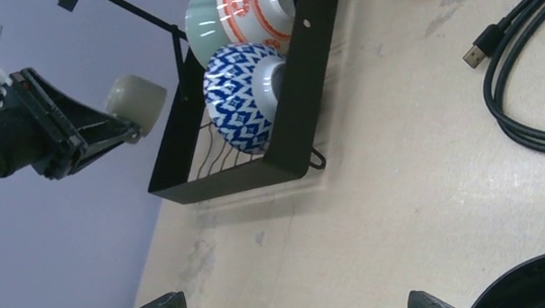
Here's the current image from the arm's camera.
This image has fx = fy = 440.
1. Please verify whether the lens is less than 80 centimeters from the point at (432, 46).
Yep
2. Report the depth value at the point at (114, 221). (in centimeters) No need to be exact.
About 75 centimeters
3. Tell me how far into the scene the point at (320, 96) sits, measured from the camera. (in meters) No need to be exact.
About 0.44 meters
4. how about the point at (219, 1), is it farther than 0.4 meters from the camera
Yep
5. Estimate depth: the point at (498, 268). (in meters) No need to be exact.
About 0.26 meters
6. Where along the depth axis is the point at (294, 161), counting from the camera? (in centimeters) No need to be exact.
About 41 centimeters
